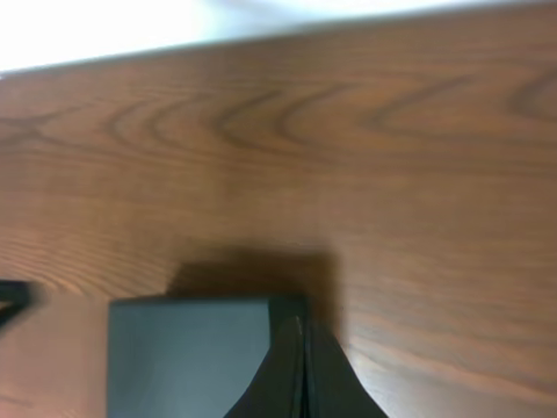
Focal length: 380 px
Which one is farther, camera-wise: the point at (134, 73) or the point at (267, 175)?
the point at (134, 73)
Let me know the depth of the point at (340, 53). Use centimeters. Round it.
41 cm
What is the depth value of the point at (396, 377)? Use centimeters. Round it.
35 cm
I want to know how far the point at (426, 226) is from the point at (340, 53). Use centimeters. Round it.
21 cm
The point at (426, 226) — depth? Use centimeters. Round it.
35 cm
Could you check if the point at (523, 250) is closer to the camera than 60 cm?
yep
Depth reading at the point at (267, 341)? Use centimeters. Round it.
33 cm
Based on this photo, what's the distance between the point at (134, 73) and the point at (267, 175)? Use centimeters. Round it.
29 cm
